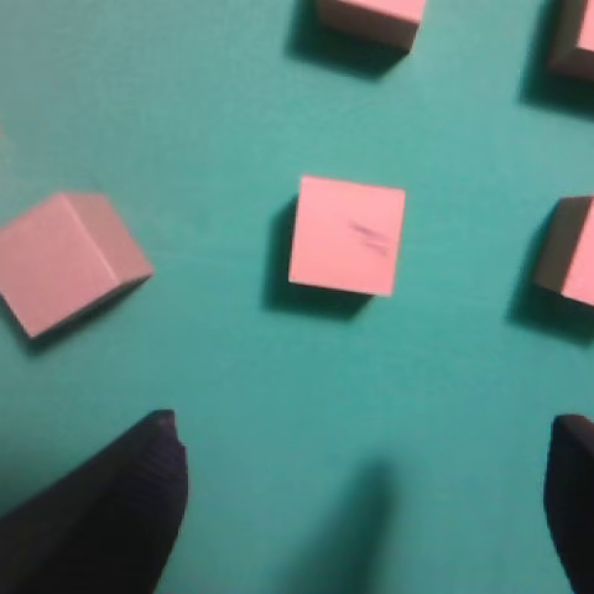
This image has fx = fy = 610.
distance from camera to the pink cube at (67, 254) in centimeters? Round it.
17 cm.
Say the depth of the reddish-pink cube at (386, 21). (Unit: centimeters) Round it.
18 cm.
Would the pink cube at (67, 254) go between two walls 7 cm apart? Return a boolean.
True
